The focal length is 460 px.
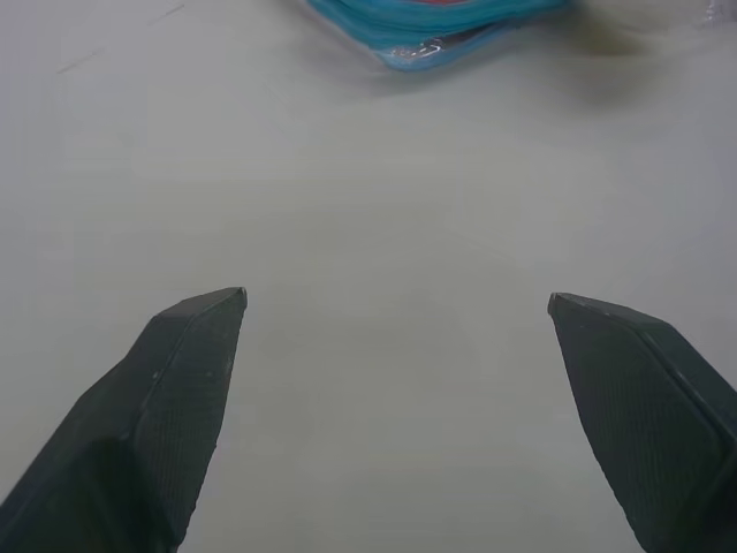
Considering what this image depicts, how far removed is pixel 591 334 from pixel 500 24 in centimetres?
18.3

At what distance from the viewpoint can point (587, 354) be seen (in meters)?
0.08

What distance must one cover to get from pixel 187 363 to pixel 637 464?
0.229ft

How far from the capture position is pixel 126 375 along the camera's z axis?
0.06 meters

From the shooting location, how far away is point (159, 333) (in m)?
0.07

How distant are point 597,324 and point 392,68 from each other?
0.17 meters

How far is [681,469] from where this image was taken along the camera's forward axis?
0.06 m

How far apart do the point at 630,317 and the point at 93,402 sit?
8.2 centimetres

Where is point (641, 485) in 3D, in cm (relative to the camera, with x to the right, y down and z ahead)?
(4.0, 3.1, 6.6)

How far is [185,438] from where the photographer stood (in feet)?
0.22

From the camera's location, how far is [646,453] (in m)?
0.07

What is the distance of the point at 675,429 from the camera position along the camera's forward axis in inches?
2.46

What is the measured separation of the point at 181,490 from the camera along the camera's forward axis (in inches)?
2.64

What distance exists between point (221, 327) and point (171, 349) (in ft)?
0.06

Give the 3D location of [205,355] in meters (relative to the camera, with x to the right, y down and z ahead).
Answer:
(-0.027, 0.013, 0.076)

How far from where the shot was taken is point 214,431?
0.262ft

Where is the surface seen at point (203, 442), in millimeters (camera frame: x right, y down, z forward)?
(-27, 27, 75)
